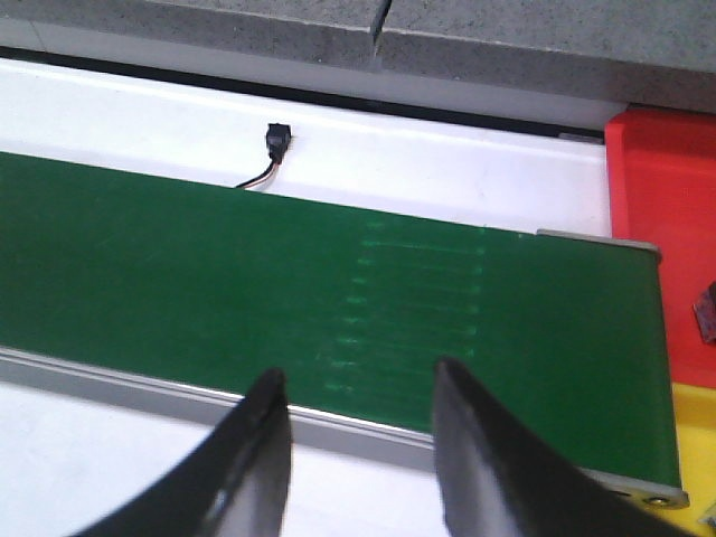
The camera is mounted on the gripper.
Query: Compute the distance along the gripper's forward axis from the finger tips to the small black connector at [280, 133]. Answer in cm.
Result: That'd be 41.5 cm.
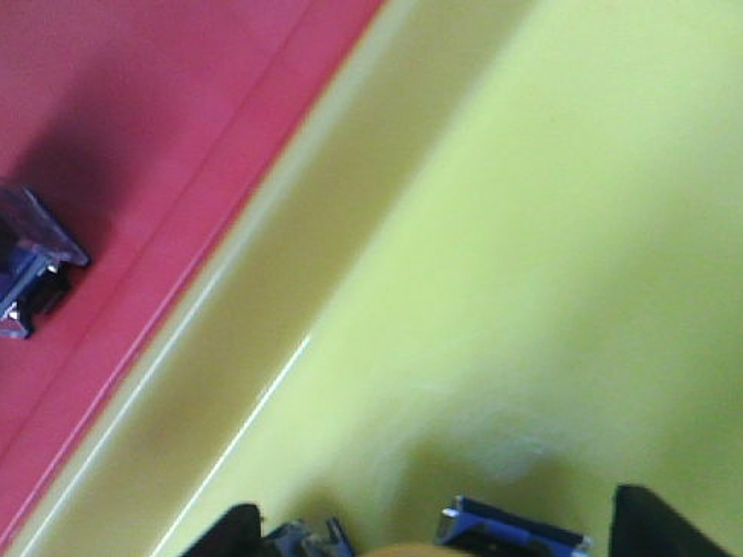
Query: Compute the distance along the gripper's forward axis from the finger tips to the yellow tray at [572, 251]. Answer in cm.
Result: That'd be 7.2 cm.
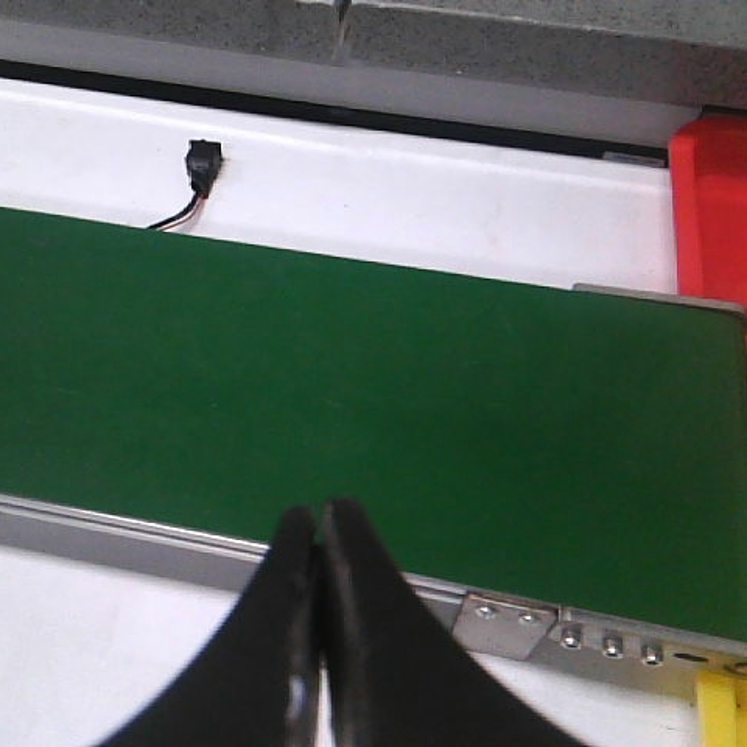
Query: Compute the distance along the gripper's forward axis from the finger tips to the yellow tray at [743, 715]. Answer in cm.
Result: That'd be 14.9 cm.
